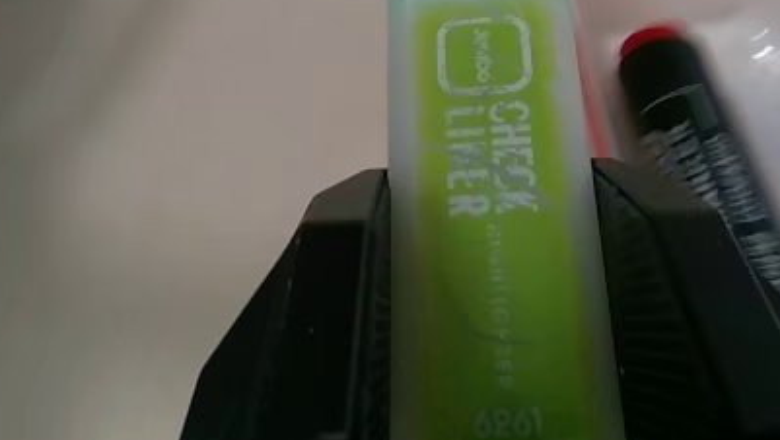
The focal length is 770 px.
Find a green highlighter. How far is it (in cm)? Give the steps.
Pixel: (485, 246)
Edges: (395, 190), (592, 189)
Size in pixels = sqrt((592 - 395)^2 + (190 - 189)^2) = 197 px
True size ≈ 2.3 cm
Distance from the camera = focal length * true size / size in pixels = 770 * 2.3 / 197 = 9.0 cm
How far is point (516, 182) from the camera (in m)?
0.087
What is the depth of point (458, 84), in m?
0.095
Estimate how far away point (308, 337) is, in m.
0.065
